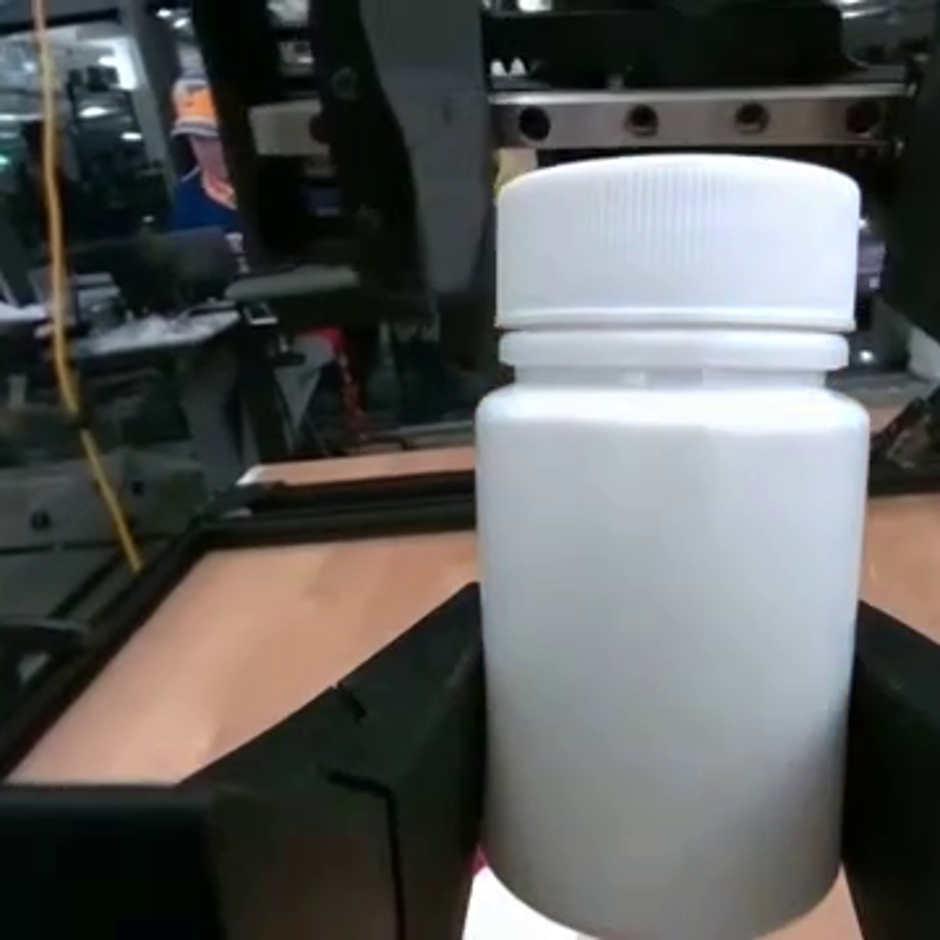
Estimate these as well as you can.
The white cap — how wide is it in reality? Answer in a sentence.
The white cap has a width of 1.5 centimeters.
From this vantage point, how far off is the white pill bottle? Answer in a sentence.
The distance between the camera and the white pill bottle comes out to 7.4 centimeters.
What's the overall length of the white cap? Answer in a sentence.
A ruler laid along the white cap would read about 3.4 centimeters.
